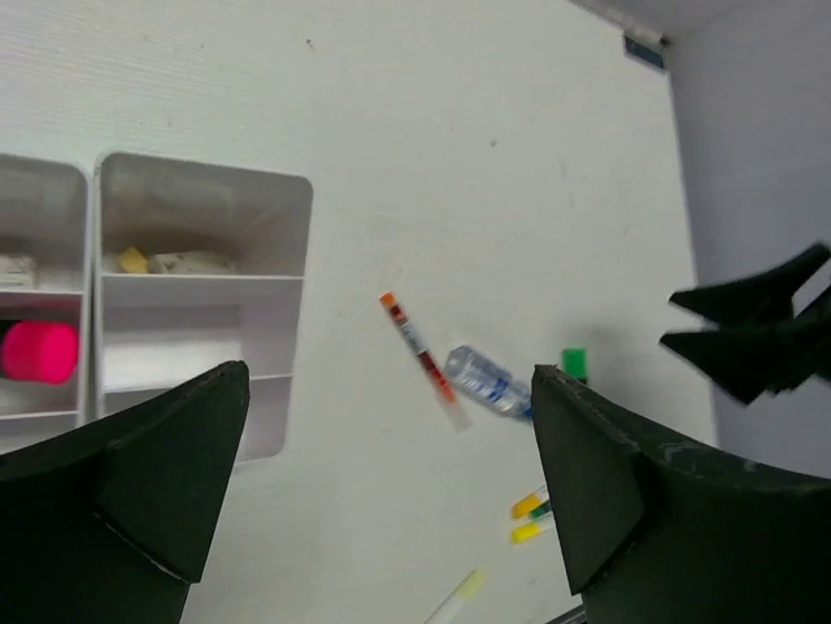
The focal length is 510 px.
TCP to the pink highlighter at 39,350 along tool axis ... 4.3 centimetres
left or right the pink highlighter at 39,350 ... Left
the red pen at 410,337 lateral position vs fingertips ... 0.8 centimetres to the right
the red pen at 410,337 distance along gripper axis ... 18.1 centimetres
